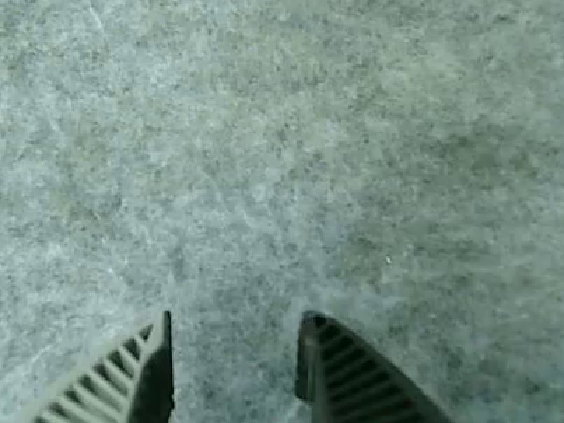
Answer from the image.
Can you tell how far the point at (165, 67) is from the camera?
172 mm
Can you tell how far the point at (102, 415) is from the camera?
94 mm
Measured from the camera, is the point at (423, 297) farther than the point at (55, 69)?
no
is the point at (409, 46) behind the point at (539, 357) depth-wise
yes
